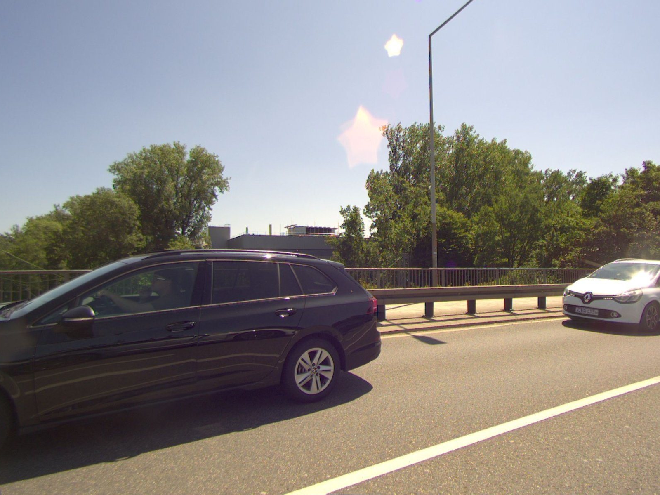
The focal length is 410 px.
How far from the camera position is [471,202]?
58471 mm

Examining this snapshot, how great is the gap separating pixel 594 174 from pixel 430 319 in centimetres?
3013

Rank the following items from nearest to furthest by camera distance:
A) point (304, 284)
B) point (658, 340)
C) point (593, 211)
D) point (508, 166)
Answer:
point (304, 284) → point (658, 340) → point (593, 211) → point (508, 166)

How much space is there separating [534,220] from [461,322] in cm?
3966

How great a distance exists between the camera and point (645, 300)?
319 inches

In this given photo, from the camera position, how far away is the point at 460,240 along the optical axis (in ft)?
165

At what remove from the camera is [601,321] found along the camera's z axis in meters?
8.78

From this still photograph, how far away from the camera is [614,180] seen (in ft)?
106

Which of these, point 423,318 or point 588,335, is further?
point 423,318

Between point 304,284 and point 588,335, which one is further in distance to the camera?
point 588,335

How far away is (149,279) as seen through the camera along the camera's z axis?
347 cm

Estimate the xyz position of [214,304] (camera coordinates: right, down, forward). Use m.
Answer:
(-1.10, 0.52, 3.94)

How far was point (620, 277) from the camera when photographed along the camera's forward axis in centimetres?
875

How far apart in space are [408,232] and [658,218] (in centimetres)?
2497

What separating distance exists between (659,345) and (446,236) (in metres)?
43.2

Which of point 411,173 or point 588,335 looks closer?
point 588,335

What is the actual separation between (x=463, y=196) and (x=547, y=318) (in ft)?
219

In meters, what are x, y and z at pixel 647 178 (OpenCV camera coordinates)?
(23.41, -4.86, 28.91)

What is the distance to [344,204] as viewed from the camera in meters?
45.0

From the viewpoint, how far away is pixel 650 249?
83.8 feet

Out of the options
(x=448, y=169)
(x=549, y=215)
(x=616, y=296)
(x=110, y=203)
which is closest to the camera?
(x=616, y=296)

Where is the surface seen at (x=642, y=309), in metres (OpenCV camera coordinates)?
(6.43, 1.22, 8.08)

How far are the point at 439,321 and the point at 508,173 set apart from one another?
66.1 metres
